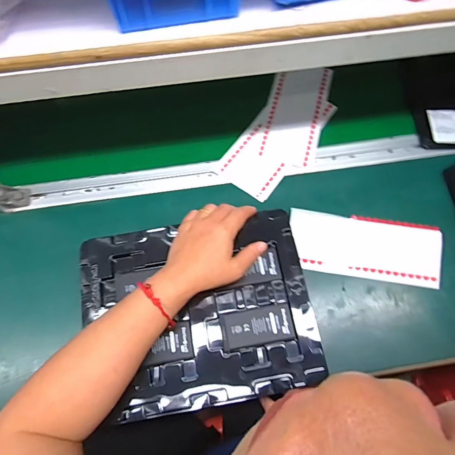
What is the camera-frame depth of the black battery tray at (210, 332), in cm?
43.5
